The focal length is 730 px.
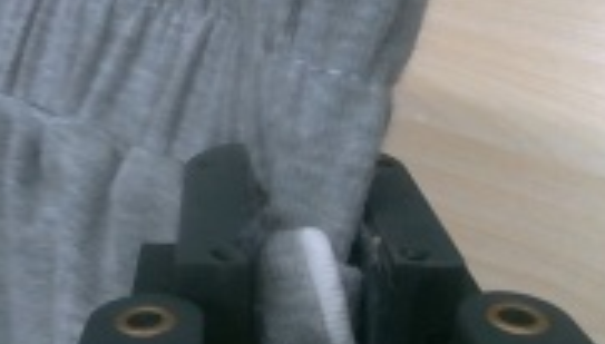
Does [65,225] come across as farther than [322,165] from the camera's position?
Yes

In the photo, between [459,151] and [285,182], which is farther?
[459,151]

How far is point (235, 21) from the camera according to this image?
121 mm

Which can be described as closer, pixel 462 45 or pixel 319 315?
pixel 319 315

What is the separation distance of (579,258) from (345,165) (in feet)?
0.535

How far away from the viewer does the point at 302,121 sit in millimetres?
95

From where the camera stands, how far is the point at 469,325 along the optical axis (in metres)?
0.072

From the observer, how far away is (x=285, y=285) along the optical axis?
0.280 feet

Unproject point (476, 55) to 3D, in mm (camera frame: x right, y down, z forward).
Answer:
(68, -47, 299)

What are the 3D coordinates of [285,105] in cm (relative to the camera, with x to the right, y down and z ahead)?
(-0.2, -0.9, 9.6)

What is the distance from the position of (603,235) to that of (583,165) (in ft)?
0.094

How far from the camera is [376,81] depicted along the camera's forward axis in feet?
0.313

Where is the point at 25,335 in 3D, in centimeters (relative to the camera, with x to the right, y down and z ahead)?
(-5.9, 3.5, 15.0)

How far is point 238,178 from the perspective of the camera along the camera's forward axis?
0.094m

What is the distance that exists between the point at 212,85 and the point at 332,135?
0.041 meters

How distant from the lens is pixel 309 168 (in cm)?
9.4

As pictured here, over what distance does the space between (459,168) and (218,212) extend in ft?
0.620

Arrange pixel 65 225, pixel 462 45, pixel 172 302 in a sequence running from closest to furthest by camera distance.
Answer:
pixel 172 302
pixel 65 225
pixel 462 45

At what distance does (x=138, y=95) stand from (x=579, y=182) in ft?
0.555

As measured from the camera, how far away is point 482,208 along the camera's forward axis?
252 millimetres

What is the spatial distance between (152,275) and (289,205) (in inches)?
0.82

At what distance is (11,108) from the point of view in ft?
0.462

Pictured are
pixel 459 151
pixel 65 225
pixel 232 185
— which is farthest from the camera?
pixel 459 151
